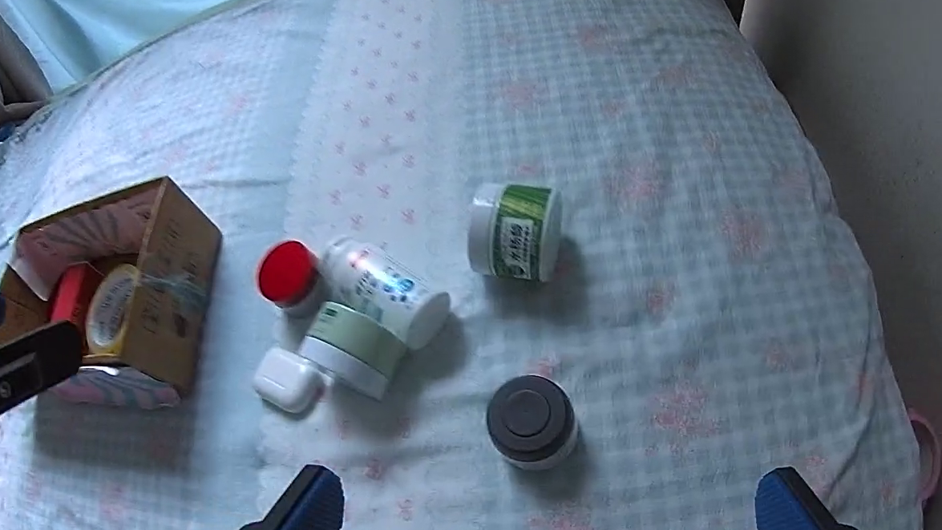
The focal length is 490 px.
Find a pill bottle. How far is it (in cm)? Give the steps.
Position in the image: (515, 224)
Opposite edges: (508, 277), (520, 184)
Apparent span = √((520 - 508)² + (277 - 184)²) = 94 px
Actual span ≈ 6.4 cm
Depth = focal length · actual span / apparent span = 490 · 6.4 / 94 = 33.4 cm
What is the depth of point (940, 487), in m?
0.376
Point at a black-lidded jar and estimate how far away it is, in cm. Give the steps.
Position in the image: (533, 426)
Opposite edges: (519, 377), (544, 469)
Apparent span = √((544 - 519)² + (469 - 377)²) = 95 px
Actual span ≈ 5.9 cm
Depth = focal length · actual span / apparent span = 490 · 5.9 / 95 = 30.4 cm
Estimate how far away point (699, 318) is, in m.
0.348
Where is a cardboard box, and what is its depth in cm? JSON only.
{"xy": [154, 224], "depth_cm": 29.9}
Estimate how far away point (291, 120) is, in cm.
44.5
